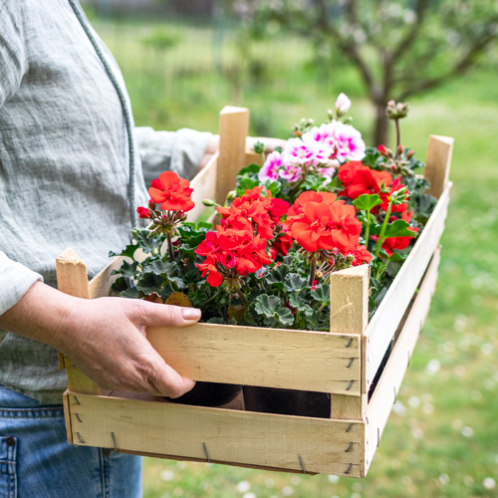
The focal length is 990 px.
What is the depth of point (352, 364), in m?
0.981
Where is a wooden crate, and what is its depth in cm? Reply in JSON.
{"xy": [270, 356], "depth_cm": 99.7}
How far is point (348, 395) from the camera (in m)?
1.002
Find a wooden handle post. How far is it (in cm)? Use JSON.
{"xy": [349, 323], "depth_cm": 97.4}
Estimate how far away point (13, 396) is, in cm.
113.5
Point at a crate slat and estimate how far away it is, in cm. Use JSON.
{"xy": [217, 434], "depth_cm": 104.8}
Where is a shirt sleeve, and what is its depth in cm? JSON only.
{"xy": [170, 151], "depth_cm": 143.2}
